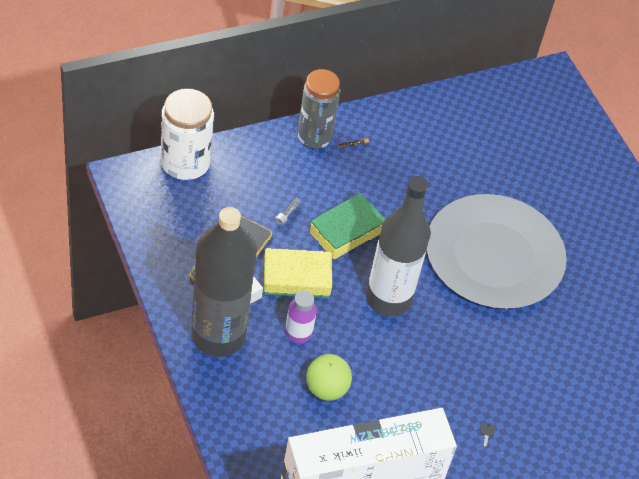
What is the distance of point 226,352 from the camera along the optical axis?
7.612ft

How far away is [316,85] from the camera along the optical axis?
249.5cm

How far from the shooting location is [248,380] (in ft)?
7.569

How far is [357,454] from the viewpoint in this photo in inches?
76.49

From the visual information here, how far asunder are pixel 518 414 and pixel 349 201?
462 millimetres

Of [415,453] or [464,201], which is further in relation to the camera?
[464,201]

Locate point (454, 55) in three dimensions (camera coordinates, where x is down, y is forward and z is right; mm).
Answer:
(-354, 2843, 260)

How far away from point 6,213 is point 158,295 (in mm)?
944

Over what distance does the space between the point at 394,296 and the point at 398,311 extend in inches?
1.85

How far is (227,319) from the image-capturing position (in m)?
2.243

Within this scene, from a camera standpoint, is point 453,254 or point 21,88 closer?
point 453,254

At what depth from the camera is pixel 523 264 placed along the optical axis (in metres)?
2.494

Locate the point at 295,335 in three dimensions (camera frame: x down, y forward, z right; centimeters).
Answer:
(15.2, 234.2, -3.9)

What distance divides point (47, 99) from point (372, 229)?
4.031 feet

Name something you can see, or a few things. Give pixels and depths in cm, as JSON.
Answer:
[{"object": "sponge", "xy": [346, 226], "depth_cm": 246.5}]

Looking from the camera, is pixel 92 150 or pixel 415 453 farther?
pixel 92 150

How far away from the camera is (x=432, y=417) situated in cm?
198.8

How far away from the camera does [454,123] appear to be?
267.3cm
